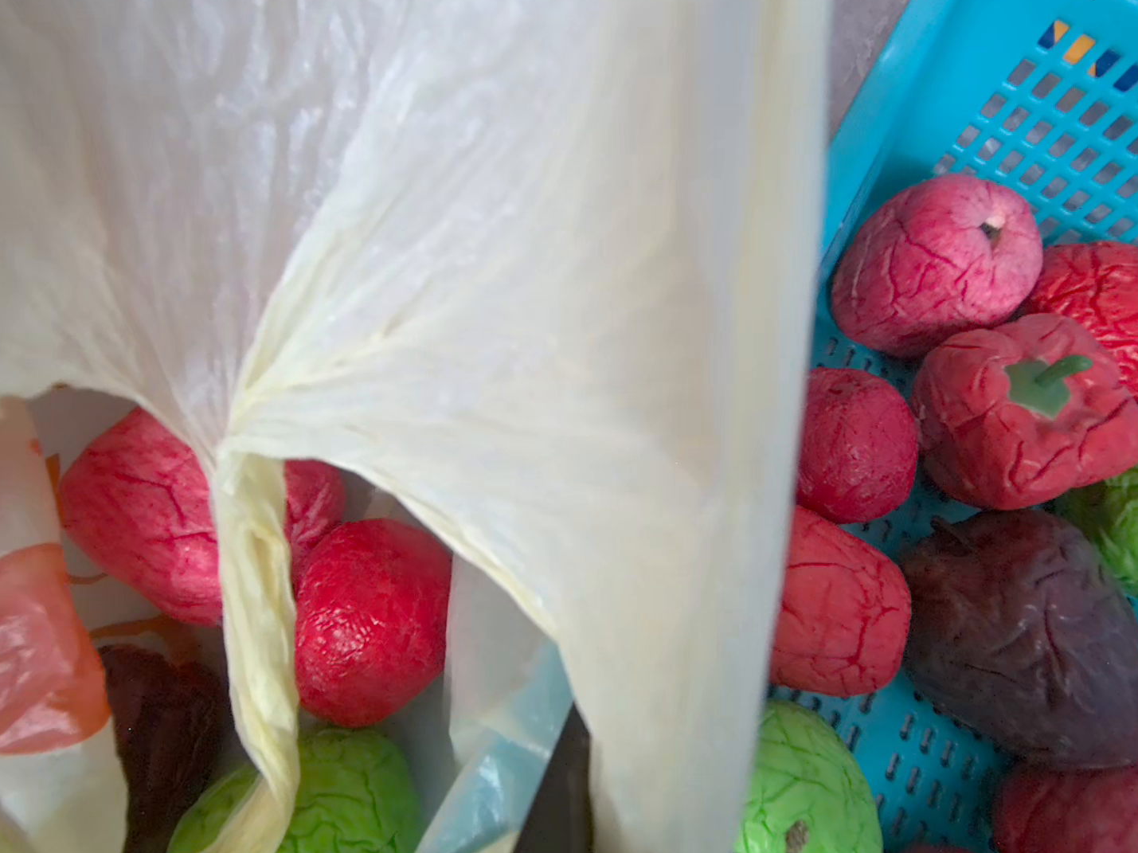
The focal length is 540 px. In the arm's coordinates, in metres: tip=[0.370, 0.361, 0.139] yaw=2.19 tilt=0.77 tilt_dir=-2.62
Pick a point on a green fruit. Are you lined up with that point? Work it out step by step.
Green fruit: pixel (809, 838)
Spot straight below the gripper: (625, 726)
Offset right in the image ~ 0.059 m
Offset up in the image ~ -0.040 m
Image right, in the arm's axes = (cos(yaw), sin(yaw)) = (cos(2.19), sin(2.19)) = (-0.580, 0.814)
Image up, in the arm's axes = (-sin(yaw), cos(yaw)) = (-0.814, -0.580)
Move = offset right * image right + offset up * image up = 0.059 * (-0.580, 0.814) + (-0.040) * (-0.814, -0.580) = (-0.002, 0.071) m
New position = tip + move = (0.370, 0.361) + (-0.002, 0.071) = (0.368, 0.432) m
Length of the move = sqrt((-0.002)**2 + 0.071**2) = 0.071 m
Lined up (within 0.02 m)? 0.071 >= 0.02, so no
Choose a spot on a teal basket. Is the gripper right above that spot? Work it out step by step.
Teal basket: pixel (1059, 78)
Spot straight below the gripper: (625, 726)
Offset right in the image ~ 0.176 m
Offset up in the image ~ 0.205 m
Image right, in the arm's axes = (cos(yaw), sin(yaw)) = (cos(2.19), sin(2.19)) = (-0.580, 0.814)
Image up, in the arm's axes = (-sin(yaw), cos(yaw)) = (-0.814, -0.580)
Move = offset right * image right + offset up * image up = 0.176 * (-0.580, 0.814) + 0.205 * (-0.814, -0.580) = (-0.269, 0.024) m
New position = tip + move = (0.370, 0.361) + (-0.269, 0.024) = (0.101, 0.385) m
Length of the move = sqrt((-0.269)**2 + 0.024**2) = 0.270 m
Lined up (within 0.02 m)? 0.270 >= 0.02, so no
